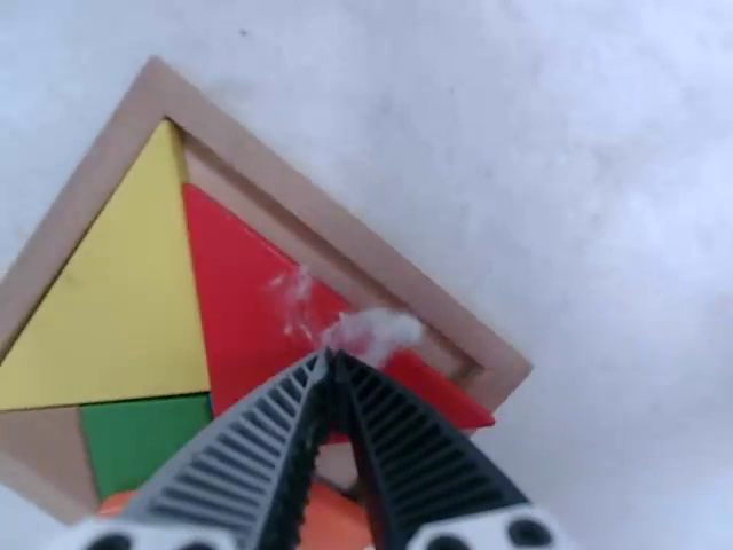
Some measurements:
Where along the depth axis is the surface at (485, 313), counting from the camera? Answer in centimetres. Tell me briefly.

Along the camera's viewing axis, the surface at (485, 313) is 14 centimetres out.

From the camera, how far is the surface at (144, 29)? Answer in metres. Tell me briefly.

The surface at (144, 29) lies at roughly 0.13 metres from the camera.

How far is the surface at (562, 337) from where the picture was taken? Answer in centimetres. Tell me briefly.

Looking through the camera, the surface at (562, 337) is about 14 centimetres away.

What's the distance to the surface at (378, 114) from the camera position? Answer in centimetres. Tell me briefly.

The surface at (378, 114) sits 13 centimetres from the camera.

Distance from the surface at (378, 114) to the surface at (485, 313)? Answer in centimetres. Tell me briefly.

Measured point to point, the surface at (485, 313) and the surface at (378, 114) are 6 centimetres apart.

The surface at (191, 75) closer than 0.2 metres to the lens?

Yes

